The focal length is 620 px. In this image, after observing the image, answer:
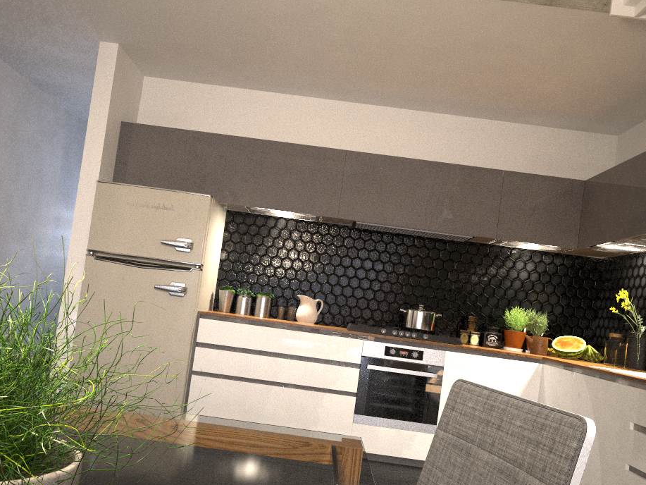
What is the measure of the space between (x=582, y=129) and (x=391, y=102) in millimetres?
1558

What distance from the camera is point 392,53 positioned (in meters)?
4.15

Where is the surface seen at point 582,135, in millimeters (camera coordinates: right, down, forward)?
(2115, -865, 5174)

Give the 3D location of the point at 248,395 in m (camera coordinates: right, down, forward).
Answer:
(-0.53, 1.08, 4.36)

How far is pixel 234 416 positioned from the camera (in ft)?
14.3

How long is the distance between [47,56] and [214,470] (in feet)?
15.9

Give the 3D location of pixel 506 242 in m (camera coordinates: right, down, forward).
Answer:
(1.40, 0.00, 4.79)

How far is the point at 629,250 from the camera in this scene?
4418mm

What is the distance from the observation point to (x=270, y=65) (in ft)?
15.2

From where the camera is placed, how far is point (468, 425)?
1.18 metres

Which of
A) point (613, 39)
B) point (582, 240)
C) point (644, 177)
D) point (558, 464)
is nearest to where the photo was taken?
point (558, 464)

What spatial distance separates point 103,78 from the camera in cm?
457

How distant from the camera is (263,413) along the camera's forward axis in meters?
4.35

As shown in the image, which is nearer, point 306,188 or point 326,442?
point 326,442

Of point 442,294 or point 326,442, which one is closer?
point 326,442

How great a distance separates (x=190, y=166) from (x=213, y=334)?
51.8 inches

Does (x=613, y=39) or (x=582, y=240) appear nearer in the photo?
(x=613, y=39)

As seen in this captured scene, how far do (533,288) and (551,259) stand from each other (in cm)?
27

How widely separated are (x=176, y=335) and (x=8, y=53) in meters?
2.78

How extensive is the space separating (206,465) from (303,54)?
3.67 m

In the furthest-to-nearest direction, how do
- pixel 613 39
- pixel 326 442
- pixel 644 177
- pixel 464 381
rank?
pixel 644 177 → pixel 613 39 → pixel 326 442 → pixel 464 381

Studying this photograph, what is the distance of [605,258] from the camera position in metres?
5.00

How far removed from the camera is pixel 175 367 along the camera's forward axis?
169 inches
